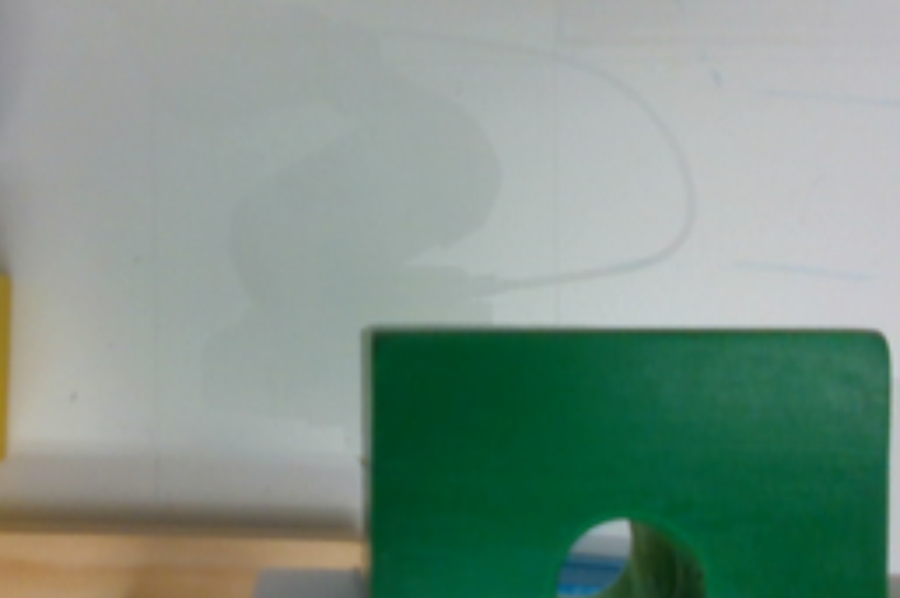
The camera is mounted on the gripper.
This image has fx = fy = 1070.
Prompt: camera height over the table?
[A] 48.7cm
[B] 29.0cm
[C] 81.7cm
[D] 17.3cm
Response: B

